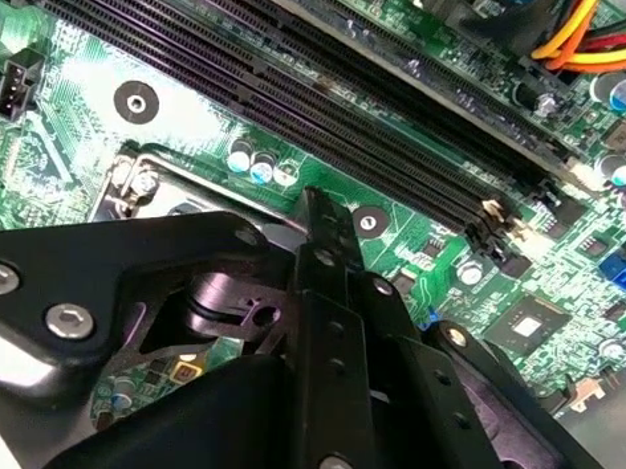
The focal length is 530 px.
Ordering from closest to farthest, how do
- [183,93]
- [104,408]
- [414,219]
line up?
1. [183,93]
2. [414,219]
3. [104,408]

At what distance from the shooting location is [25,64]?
4.92 inches

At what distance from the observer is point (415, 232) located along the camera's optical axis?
0.542 feet

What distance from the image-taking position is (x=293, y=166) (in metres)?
0.152

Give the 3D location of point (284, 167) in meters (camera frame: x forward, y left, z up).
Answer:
(0.152, 0.008, 0.019)

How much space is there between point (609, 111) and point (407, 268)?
0.071 m

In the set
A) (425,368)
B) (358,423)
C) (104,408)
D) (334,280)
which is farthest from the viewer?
(104,408)

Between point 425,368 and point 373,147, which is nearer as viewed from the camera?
point 425,368

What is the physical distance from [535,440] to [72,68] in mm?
138

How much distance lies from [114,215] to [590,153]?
0.453 feet

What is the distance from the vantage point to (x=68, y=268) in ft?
0.256

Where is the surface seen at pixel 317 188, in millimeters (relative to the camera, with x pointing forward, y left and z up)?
(156, -1, 13)

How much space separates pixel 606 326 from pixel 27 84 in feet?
0.644

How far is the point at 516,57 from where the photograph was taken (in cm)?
12.6

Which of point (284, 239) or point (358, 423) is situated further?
point (284, 239)

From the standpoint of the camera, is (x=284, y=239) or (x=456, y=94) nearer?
(x=456, y=94)

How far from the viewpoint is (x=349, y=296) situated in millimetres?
123

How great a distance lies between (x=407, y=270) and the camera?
173mm

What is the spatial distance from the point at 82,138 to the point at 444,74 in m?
0.097

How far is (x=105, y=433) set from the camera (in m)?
0.062

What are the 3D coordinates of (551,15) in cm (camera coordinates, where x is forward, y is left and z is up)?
(10.1, -4.4, 4.1)

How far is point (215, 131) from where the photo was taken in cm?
14.4
